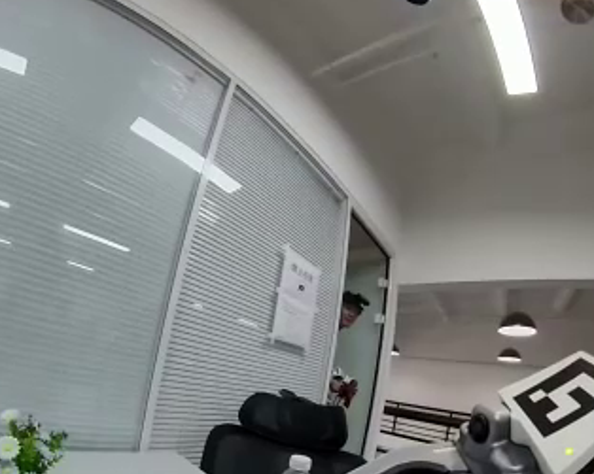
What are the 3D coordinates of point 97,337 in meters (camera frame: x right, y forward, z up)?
(-0.577, 0.661, -0.261)

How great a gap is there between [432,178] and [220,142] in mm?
2526

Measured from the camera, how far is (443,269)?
2539 mm

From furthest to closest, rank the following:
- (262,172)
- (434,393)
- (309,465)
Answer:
1. (434,393)
2. (262,172)
3. (309,465)

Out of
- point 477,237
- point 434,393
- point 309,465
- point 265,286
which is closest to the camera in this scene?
point 309,465

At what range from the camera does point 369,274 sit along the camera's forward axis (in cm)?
258.2

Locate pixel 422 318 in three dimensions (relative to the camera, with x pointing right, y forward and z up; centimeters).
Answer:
(200.7, 434.1, -116.2)

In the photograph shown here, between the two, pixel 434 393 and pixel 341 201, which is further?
pixel 434 393

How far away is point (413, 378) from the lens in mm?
4140

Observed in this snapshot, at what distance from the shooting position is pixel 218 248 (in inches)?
43.89

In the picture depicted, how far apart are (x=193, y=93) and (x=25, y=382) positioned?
1.259 meters

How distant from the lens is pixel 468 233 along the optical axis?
264.0 cm

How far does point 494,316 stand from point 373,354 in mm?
3035

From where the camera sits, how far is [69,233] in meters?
0.680

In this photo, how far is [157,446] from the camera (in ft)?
2.240

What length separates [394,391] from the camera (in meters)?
4.121

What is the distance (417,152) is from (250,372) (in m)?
2.852

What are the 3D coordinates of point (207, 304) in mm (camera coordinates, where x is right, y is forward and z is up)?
(-330, 1004, -243)

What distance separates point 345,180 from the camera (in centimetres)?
207.8

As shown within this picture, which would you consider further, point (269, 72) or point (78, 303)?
point (269, 72)

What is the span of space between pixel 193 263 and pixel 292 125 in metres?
1.080

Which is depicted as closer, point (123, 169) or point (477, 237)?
point (123, 169)

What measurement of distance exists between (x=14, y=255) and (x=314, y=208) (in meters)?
1.481
